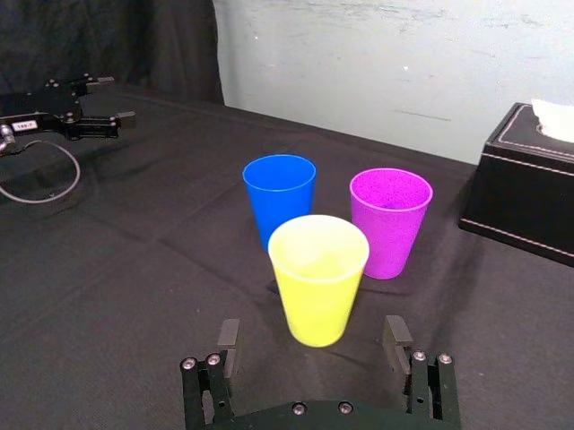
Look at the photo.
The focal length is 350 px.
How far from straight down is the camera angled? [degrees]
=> roughly 54 degrees
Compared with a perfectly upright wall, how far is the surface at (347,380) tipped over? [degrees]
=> roughly 90 degrees
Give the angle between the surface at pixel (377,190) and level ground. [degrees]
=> roughly 87 degrees
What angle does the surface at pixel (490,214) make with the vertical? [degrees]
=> roughly 2 degrees
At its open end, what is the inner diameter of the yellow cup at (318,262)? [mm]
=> roughly 60 millimetres
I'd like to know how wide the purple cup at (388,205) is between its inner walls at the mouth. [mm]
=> roughly 60 millimetres
